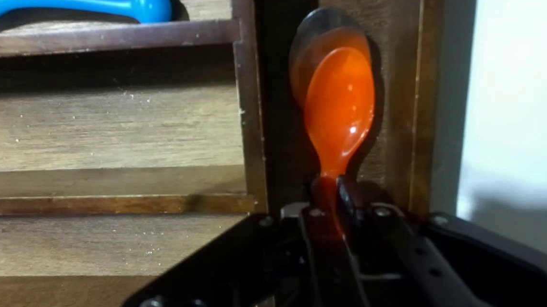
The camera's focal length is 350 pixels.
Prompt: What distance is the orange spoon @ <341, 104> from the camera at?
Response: 16.1 centimeters

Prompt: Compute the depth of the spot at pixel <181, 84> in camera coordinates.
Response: 18.4 centimeters

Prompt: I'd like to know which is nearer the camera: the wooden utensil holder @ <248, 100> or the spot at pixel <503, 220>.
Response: the wooden utensil holder @ <248, 100>

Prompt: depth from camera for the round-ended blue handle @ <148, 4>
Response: 16.2 centimeters

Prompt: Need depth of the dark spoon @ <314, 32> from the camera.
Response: 16.4 centimeters

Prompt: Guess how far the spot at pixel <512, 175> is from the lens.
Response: 19.6 centimeters

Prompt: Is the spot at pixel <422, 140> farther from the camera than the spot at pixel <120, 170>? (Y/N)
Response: N

